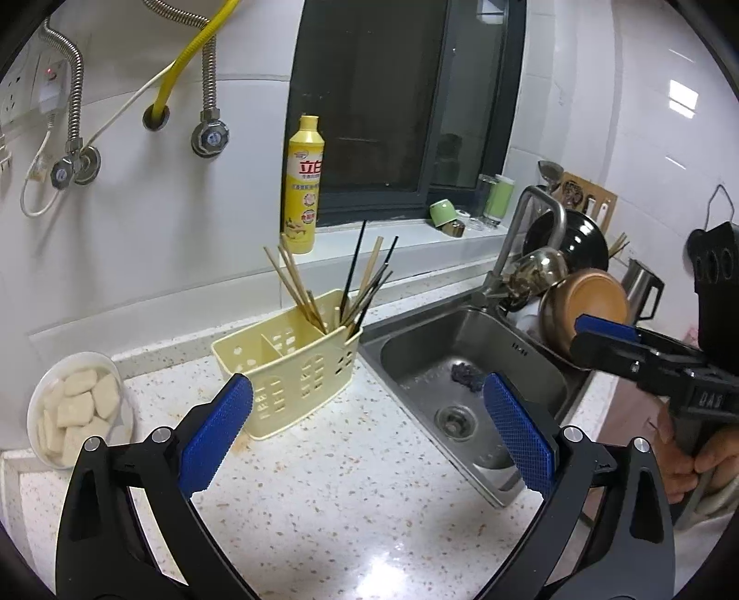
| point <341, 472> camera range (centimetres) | 31.8 |
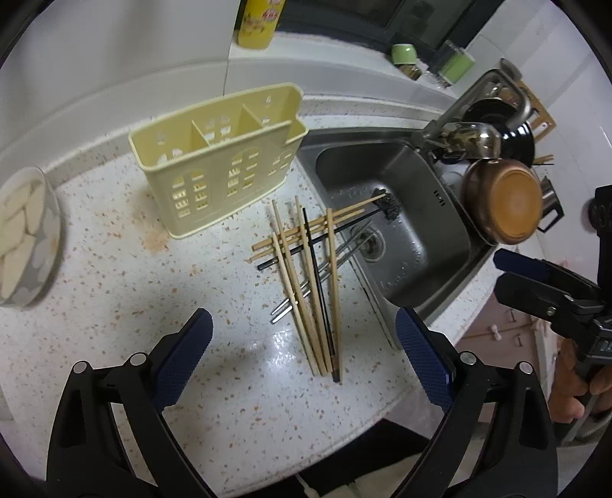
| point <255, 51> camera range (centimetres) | 28.2 |
